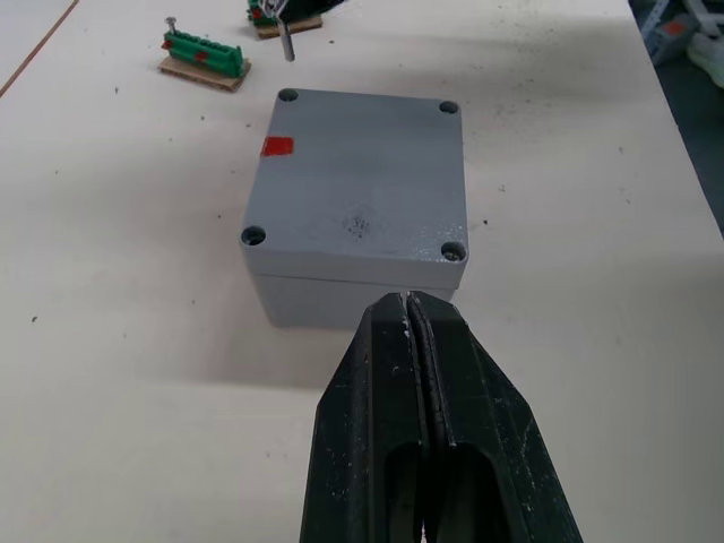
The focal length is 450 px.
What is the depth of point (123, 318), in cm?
17.8
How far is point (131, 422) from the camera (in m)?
0.157
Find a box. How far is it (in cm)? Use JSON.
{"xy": [338, 299], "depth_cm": 15.6}
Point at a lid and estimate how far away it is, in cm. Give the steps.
Pixel: (362, 192)
Edge pixels: (254, 180), (464, 196)
Span in the image = sqrt((464 - 254)^2 + (196 - 180)^2) = 211 px
Real span ≈ 7.0 cm
Distance = focal length * real span / span in the image = 450 * 7.0 / 211 = 14.9 cm
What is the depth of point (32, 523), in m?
0.140
